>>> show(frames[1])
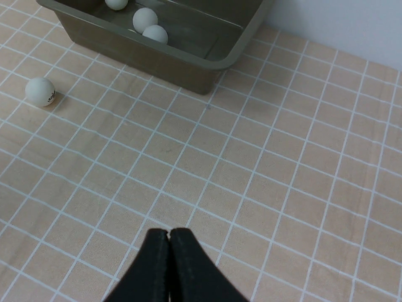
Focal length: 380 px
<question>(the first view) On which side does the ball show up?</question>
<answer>left</answer>
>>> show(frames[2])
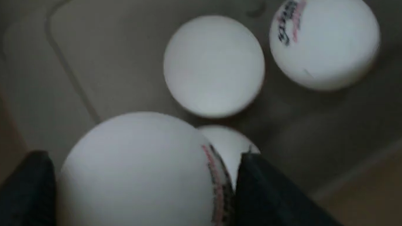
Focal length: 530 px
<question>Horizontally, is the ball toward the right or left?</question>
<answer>right</answer>
